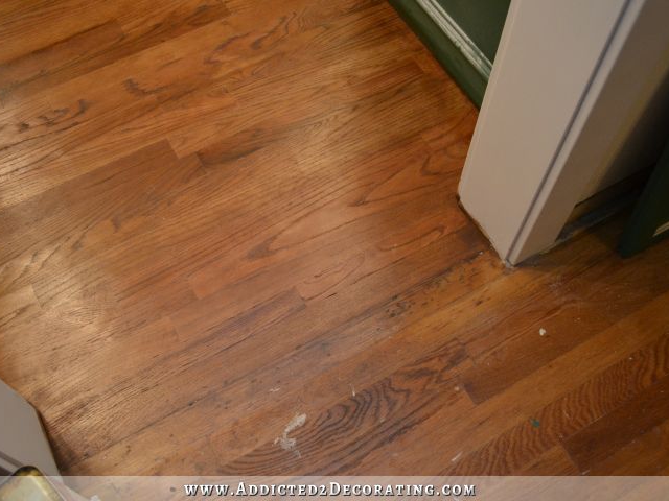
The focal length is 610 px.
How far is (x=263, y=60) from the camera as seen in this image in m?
1.53

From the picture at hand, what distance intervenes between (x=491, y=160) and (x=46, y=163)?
39.3 inches

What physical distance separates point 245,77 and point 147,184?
364mm

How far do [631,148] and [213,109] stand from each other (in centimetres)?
91

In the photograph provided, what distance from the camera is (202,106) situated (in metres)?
1.47

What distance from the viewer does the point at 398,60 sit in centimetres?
152

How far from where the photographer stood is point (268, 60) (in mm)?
1526

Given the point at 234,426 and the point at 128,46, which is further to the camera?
the point at 128,46

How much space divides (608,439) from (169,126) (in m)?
1.14

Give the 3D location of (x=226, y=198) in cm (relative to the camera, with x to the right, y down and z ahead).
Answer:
(-24, -11, 135)

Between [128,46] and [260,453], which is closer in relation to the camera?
[260,453]

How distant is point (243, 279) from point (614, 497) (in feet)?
2.58

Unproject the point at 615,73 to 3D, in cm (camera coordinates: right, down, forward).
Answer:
(37, -23, 80)

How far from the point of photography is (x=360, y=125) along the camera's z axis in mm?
1432

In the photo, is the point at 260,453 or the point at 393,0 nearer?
the point at 260,453

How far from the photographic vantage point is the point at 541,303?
121 centimetres

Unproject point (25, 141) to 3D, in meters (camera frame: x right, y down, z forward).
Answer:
(-0.73, -0.26, 1.44)

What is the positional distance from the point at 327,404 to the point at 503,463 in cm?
33

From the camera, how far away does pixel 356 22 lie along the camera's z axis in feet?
5.17

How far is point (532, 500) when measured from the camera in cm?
105

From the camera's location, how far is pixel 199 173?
4.54 feet
